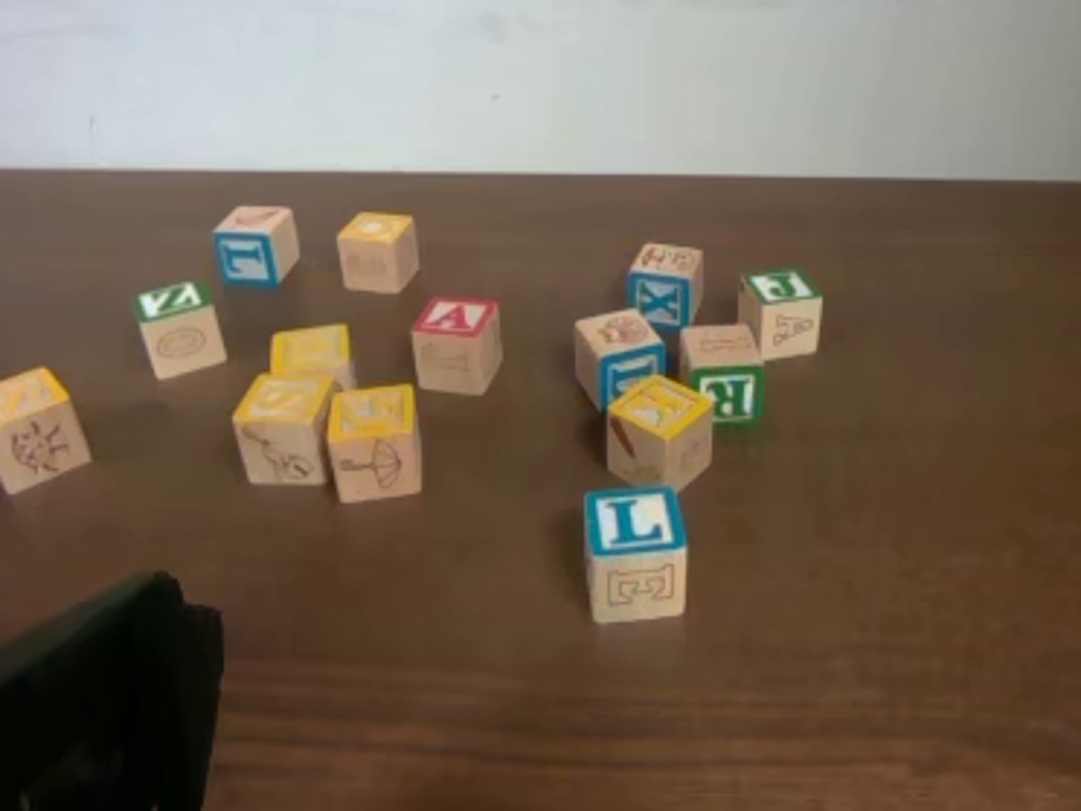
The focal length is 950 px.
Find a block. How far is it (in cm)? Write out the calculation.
Position in the image: (637, 521)
Edges: (632, 488), (642, 619)
Size in the image = √((642 − 632)² + (619 − 488)²) = 131 px
Real size ≈ 4.2 cm
Depth = focal length × real size ÷ size in the image = 950 × 4.2 ÷ 131 = 30.5 cm
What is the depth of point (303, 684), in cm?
28.5
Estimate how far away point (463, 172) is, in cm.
63.3
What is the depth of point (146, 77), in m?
0.60
